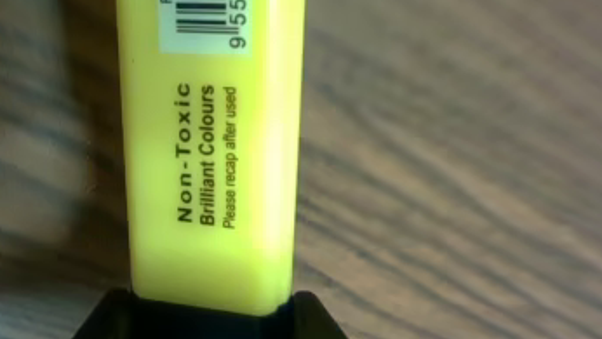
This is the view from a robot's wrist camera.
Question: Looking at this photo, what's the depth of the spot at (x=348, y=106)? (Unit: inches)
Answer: 4.9 in, roughly.

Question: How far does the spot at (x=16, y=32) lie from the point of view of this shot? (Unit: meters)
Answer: About 0.085 m from the camera.

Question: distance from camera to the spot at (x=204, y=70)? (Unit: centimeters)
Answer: About 7.0 cm from the camera.

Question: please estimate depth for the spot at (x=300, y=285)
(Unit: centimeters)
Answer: 13.3 cm or so.

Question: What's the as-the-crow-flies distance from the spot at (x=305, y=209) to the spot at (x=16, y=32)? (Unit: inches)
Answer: Somewhere around 2.8 in.

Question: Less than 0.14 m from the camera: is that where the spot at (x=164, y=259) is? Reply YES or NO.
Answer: YES

